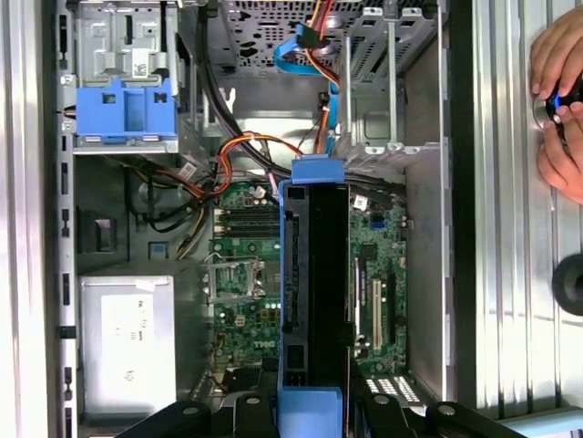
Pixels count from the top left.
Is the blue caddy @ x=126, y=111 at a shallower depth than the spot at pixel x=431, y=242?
yes

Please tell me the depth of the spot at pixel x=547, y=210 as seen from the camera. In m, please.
0.484 meters

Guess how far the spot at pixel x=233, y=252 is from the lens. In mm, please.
449 millimeters

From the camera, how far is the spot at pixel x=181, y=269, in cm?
34.3 centimeters

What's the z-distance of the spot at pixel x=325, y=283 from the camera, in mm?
130 millimeters

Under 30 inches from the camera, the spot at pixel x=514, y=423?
yes

